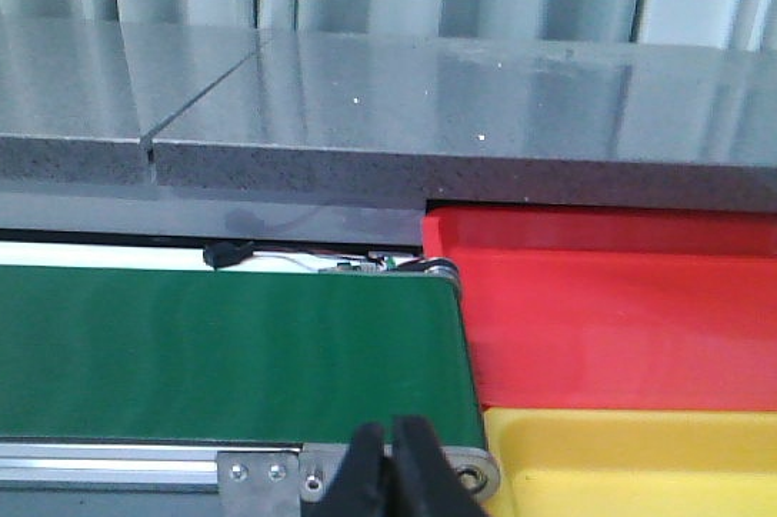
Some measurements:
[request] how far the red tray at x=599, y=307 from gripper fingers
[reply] Estimated at 43 cm.
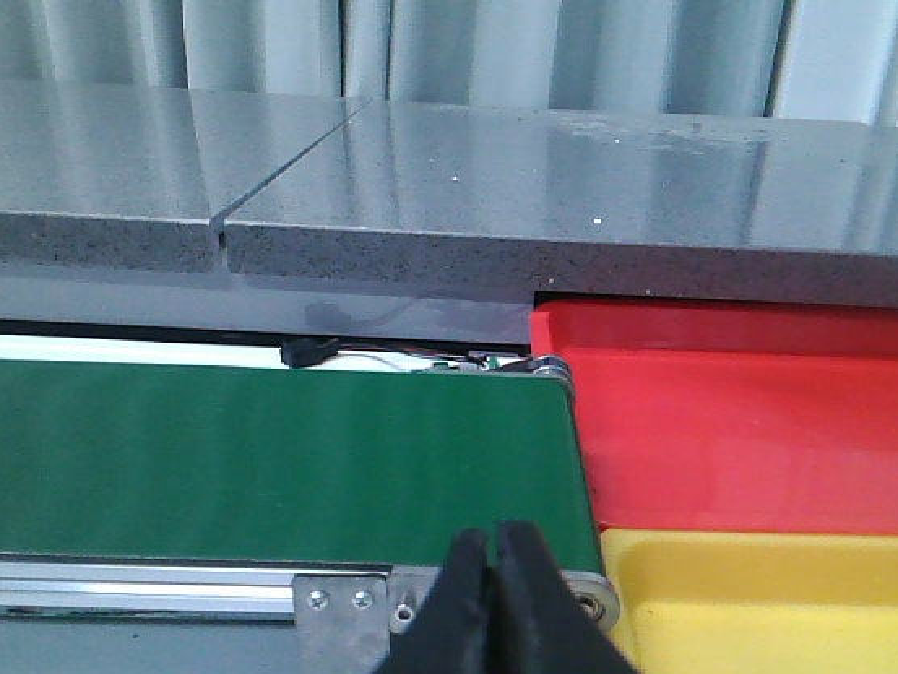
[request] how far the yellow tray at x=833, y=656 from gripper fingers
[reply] Estimated at 28 cm.
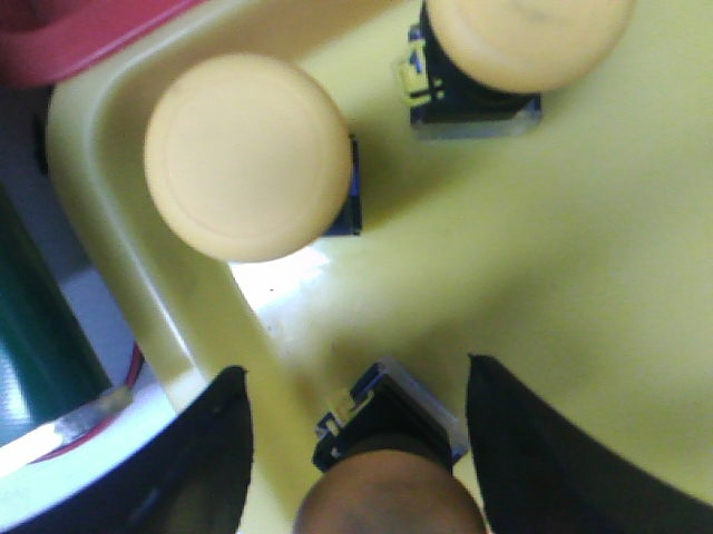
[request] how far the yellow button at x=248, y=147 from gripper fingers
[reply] Estimated at 6 cm.
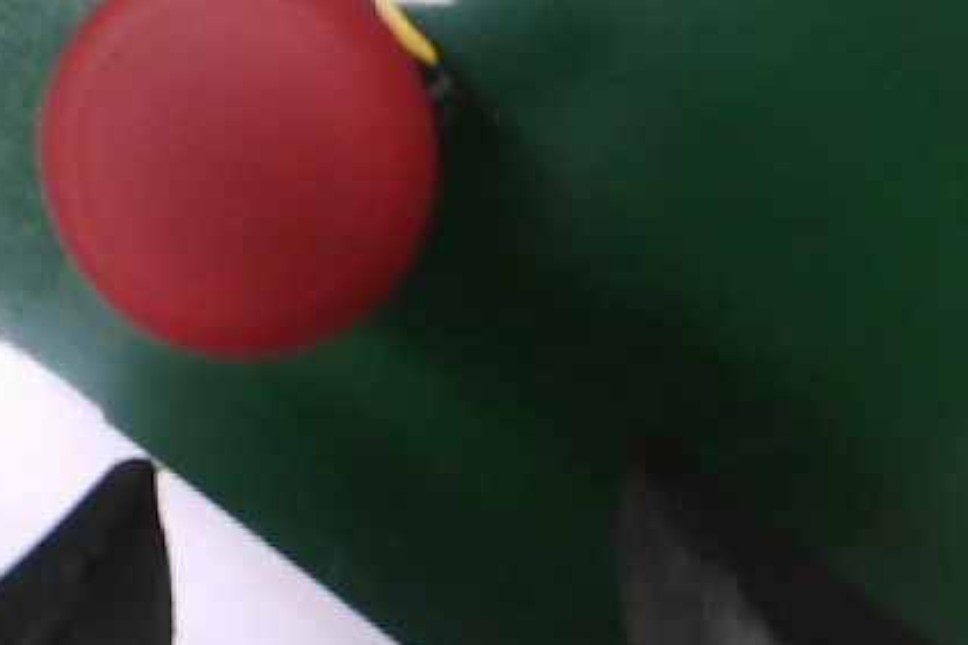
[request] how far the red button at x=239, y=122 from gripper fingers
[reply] Estimated at 5 cm.
